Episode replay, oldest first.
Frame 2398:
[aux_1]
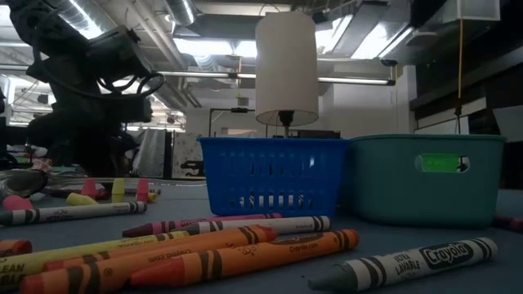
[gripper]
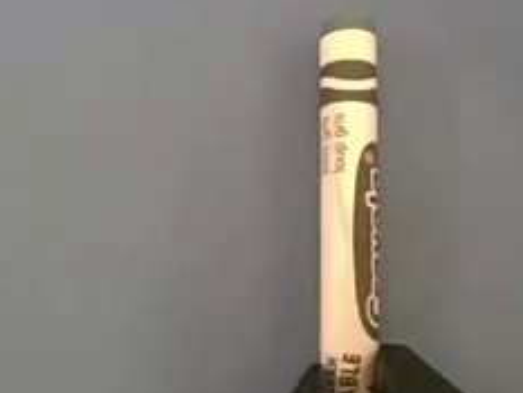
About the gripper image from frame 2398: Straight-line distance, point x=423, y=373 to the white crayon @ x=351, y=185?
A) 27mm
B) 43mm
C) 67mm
A

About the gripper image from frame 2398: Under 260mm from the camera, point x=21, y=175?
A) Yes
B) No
A

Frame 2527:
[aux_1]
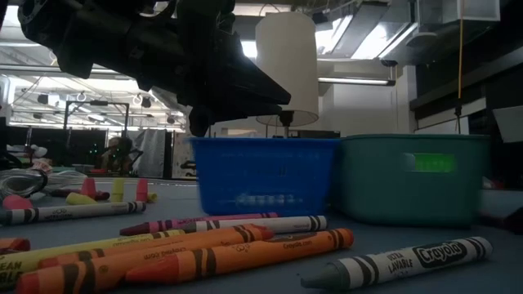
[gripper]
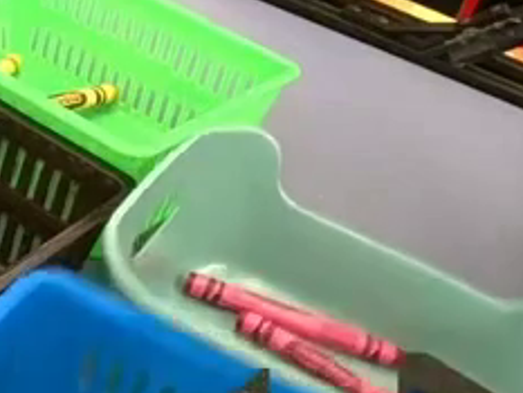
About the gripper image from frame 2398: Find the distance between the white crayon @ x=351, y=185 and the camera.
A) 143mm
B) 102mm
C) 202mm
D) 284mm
B

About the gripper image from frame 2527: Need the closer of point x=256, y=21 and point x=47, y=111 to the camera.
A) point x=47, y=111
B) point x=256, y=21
A

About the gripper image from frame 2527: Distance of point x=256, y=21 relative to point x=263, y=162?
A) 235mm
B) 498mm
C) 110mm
A

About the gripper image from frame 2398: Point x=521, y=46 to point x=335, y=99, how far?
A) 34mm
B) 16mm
A

